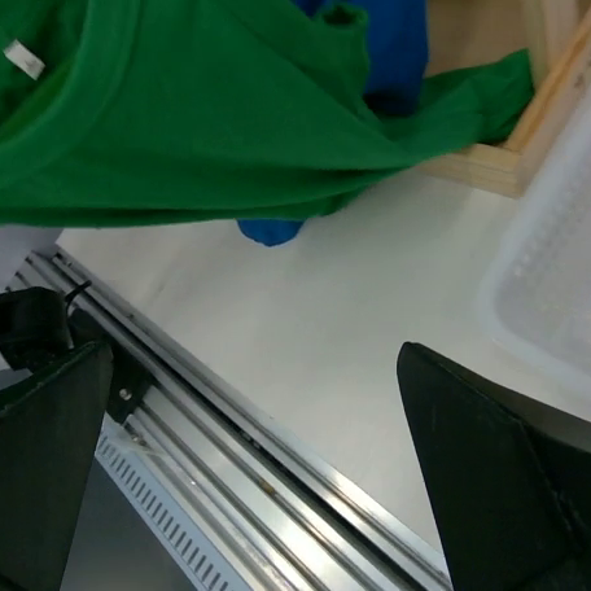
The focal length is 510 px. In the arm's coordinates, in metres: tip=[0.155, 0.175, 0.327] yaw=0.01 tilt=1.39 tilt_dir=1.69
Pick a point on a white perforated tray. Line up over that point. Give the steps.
White perforated tray: pixel (574, 292)
Where the gripper would land: (474, 474)
Error right in the image: about 0.101 m
Error up in the image: about 0.127 m
Image right, in the arm's axes = (cos(yaw), sin(yaw)) = (cos(0.01), sin(0.01)) = (1.000, 0.010)
Image up, in the arm's axes = (-sin(yaw), cos(yaw)) = (-0.010, 1.000)
Move = error right * image right + error up * image up = 0.101 * (1.000, 0.010) + 0.127 * (-0.010, 1.000) = (0.100, 0.128) m
Target = tip + move = (0.155, 0.175) + (0.100, 0.128) = (0.255, 0.303) m
Distance to move = sqrt(0.100^2 + 0.128^2) = 0.162 m
Lined up before the move (within 0.02 m)? 0.162 >= 0.02, so no
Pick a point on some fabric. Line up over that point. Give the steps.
Fabric: pixel (192, 99)
Where the gripper would land: (474, 474)
Error right in the image: about -0.062 m
Error up in the image: about 0.175 m
Image right, in the arm's axes = (cos(yaw), sin(yaw)) = (cos(0.01), sin(0.01)) = (1.000, 0.010)
Image up, in the arm's axes = (-sin(yaw), cos(yaw)) = (-0.010, 1.000)
Move = error right * image right + error up * image up = -0.062 * (1.000, 0.010) + 0.175 * (-0.010, 1.000) = (-0.064, 0.174) m
Target = tip + move = (0.155, 0.175) + (-0.064, 0.174) = (0.091, 0.349) m
Distance to move = sqrt((-0.064)^2 + 0.174^2) = 0.185 m
Lined up before the move (within 0.02 m)? 0.185 >= 0.02, so no
